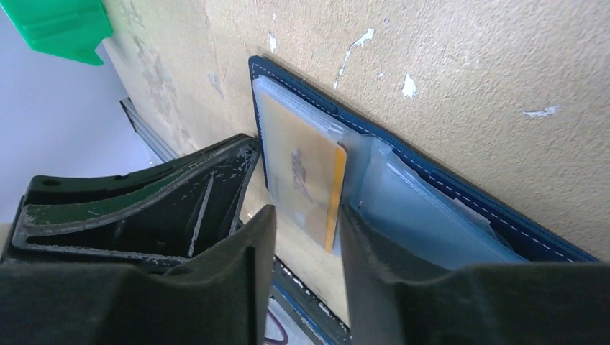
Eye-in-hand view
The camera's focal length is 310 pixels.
What is the depth value of the spot at pixel (x=265, y=164)? Measure in inches.

I'd say 7.5 inches.

Is the spot at pixel (x=202, y=35) nearer than 4 inches to the camera or not? Reply YES or NO.

NO.

What's the distance from my viewpoint to the spot at pixel (x=94, y=90)? Measure in inches.

It's about 20.1 inches away.

What distance is the spot at pixel (x=374, y=34) from the camera at? Measure in inches.

3.9 inches or so.

Camera distance of the spot at pixel (x=316, y=72)? Measure in inches.

About 5.1 inches from the camera.

How far away does the spot at pixel (x=121, y=111) sit from the point where this was shot? Measure in inches.

Estimated at 22.0 inches.

